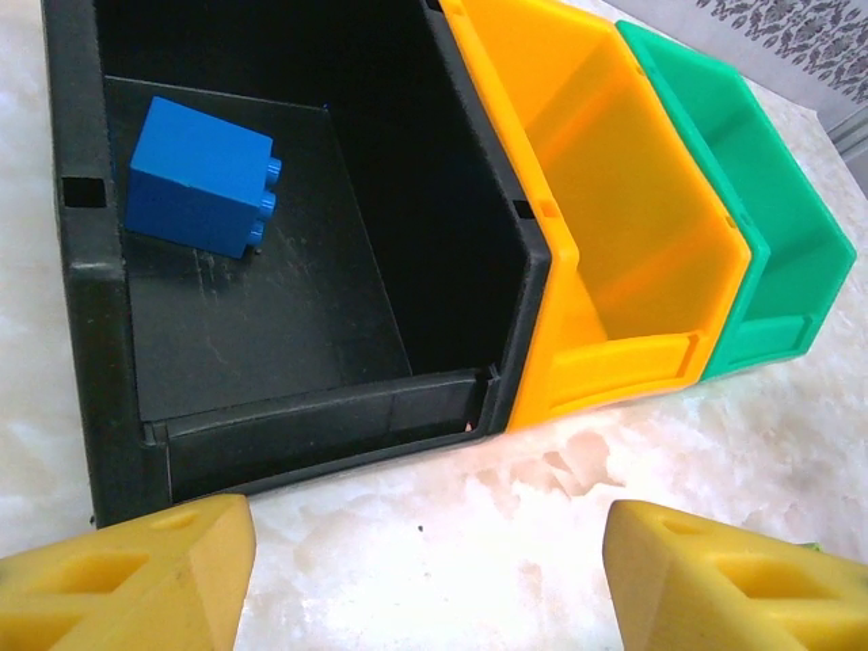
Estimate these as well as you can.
<question>Could you estimate how far the orange-yellow bin at <648, 251> is from the fingertips of the gripper, in millimeters? No need to be exact. Digits only.</question>
<answer>204</answer>
<question>Robot self-check: advance 150 mm in gripper direction; still short of the black bin at <369, 339>? Return a boolean.</question>
<answer>false</answer>
<question>Operator question: is the blue lego on the right of the gripper? Return a boolean.</question>
<answer>false</answer>
